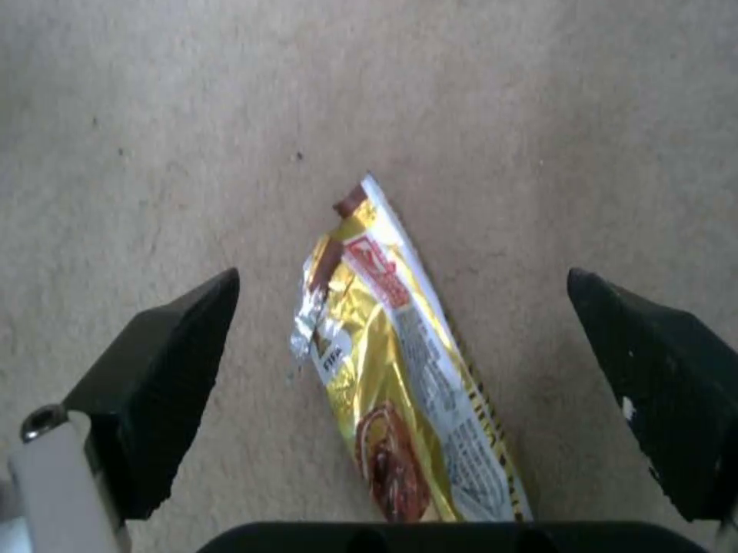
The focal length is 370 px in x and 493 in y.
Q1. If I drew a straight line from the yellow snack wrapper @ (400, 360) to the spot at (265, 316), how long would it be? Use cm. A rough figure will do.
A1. Somewhere around 7 cm.

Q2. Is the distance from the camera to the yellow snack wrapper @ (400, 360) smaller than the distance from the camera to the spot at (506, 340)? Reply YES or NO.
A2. YES

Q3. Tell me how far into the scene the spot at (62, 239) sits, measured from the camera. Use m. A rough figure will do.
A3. Around 0.19 m.

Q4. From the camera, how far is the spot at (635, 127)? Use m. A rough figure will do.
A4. 0.20 m from the camera.

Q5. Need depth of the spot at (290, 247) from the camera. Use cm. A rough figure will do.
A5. 19 cm, roughly.

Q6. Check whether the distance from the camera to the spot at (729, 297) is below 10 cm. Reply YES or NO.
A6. NO

